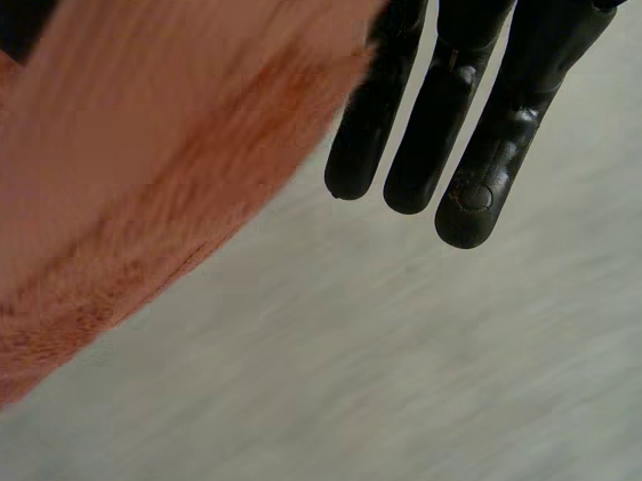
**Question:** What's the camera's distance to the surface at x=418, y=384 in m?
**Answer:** 0.534 meters

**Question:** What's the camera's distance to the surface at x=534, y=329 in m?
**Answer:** 0.564 meters

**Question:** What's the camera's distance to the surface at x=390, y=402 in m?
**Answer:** 0.527 meters

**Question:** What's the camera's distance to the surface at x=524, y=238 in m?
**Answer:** 0.576 meters

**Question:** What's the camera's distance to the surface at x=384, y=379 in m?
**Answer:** 0.529 meters

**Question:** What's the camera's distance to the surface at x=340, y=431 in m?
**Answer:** 0.514 meters

